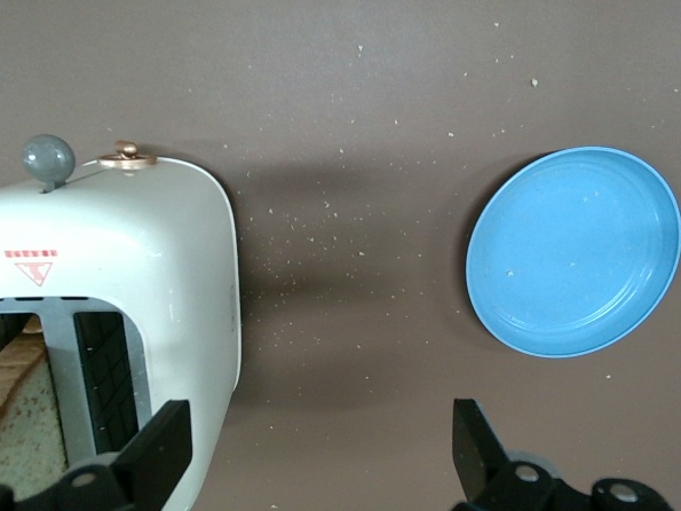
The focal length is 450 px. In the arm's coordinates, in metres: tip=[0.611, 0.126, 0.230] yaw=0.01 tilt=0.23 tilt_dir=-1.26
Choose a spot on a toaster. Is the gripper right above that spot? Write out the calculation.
Toaster: at (108, 293)
Spot straight below the gripper: (319, 230)
Error right in the image ≈ -0.106 m
Error up in the image ≈ 0.019 m (as if seen from straight overhead; perspective puts the point's pixel below the landing spot)
Image right, in the arm's axes = (cos(yaw), sin(yaw)) = (cos(0.01), sin(0.01)) = (1.000, 0.010)
Image up, in the arm's axes = (-sin(yaw), cos(yaw)) = (-0.010, 1.000)
Move = error right × image right + error up × image up = -0.106 × (1.000, 0.010) + 0.019 × (-0.010, 1.000) = (-0.106, 0.018) m
Goal = tip + move = (0.611, 0.126) + (-0.106, 0.018) = (0.505, 0.144) m
Distance to move = √((-0.106)² + 0.018²) = 0.108 m
Lined up (within 0.02 m)? 0.108 ≥ 0.02, so no
